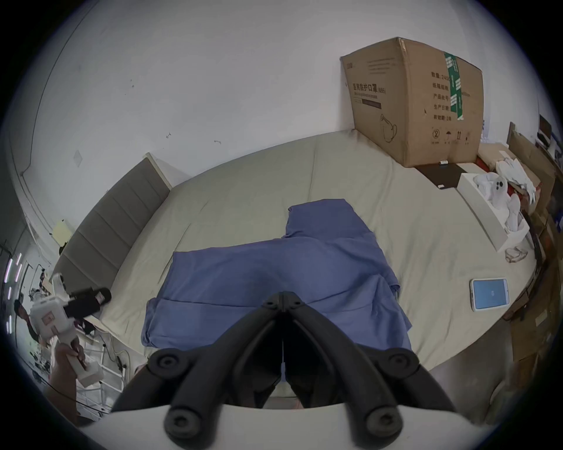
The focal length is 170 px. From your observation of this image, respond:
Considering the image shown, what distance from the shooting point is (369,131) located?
730mm

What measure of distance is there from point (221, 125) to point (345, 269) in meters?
1.10

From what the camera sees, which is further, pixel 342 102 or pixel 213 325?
pixel 342 102

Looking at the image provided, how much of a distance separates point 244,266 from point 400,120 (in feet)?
2.38

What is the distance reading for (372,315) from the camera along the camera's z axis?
0.770ft

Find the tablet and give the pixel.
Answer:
(489, 293)

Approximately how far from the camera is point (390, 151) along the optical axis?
0.59 m

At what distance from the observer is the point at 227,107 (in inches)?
33.34

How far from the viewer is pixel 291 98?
819 mm

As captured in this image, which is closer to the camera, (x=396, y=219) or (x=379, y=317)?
(x=379, y=317)

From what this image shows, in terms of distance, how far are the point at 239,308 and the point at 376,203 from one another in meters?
0.45

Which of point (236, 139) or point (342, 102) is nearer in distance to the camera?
point (342, 102)

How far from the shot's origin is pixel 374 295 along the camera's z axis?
25.5 cm

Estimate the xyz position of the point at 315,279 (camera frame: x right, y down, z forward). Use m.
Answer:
(0.069, 0.111, 0.321)

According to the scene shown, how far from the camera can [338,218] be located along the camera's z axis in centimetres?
42.0

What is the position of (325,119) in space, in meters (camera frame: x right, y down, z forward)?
(0.288, -0.682, 0.911)

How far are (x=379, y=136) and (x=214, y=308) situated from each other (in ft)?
3.09

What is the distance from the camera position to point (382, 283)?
0.855 ft
